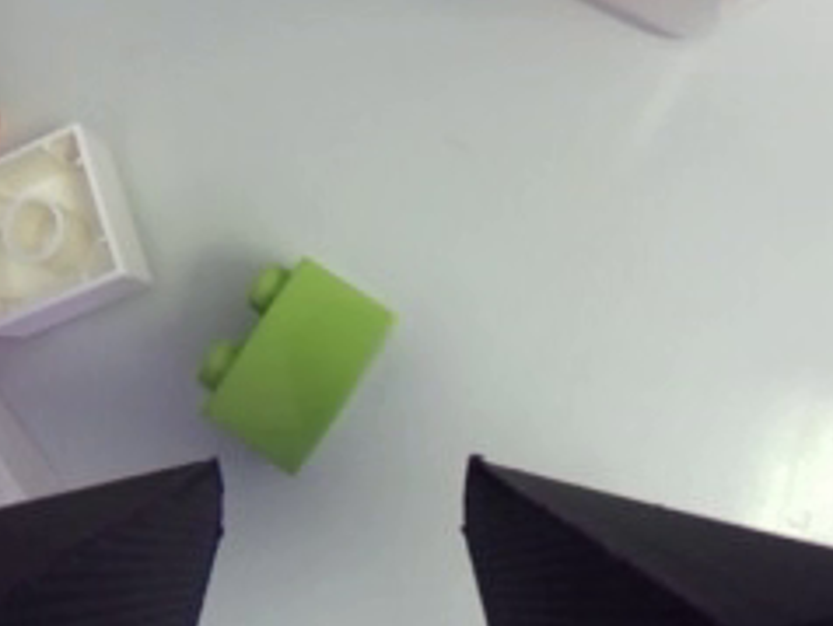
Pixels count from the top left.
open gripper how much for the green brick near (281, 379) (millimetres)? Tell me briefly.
Best guess: 19 mm.

